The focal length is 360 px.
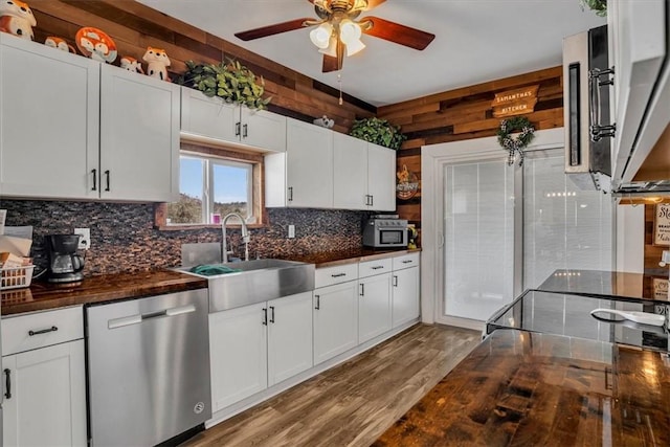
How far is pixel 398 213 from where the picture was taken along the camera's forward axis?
15.1 ft

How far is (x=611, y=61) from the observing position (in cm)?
61

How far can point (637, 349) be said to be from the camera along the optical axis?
1188 mm

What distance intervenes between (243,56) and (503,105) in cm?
265

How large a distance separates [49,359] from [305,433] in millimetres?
1403

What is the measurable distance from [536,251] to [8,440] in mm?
4184

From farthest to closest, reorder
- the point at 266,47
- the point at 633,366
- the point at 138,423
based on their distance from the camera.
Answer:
1. the point at 266,47
2. the point at 138,423
3. the point at 633,366

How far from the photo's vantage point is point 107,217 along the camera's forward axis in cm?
229

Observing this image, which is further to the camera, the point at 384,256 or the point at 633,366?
the point at 384,256

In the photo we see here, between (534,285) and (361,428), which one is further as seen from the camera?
(534,285)

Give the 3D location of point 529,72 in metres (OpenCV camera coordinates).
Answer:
(1.96, -1.52, 3.62)

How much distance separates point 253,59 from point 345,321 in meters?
2.49

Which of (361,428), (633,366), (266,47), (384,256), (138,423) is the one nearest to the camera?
(633,366)

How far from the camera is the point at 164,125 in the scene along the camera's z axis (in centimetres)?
228

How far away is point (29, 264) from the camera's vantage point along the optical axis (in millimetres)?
1828

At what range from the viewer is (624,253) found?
125 inches

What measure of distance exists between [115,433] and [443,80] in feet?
13.0

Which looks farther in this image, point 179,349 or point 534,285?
point 534,285

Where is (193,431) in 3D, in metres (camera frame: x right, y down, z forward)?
(-0.85, 1.24, 2.14)

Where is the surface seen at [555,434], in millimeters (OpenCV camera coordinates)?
(452, 434, 738)

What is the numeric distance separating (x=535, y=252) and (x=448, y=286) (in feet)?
3.40

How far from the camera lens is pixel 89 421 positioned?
67.6 inches

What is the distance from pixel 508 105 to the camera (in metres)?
3.74
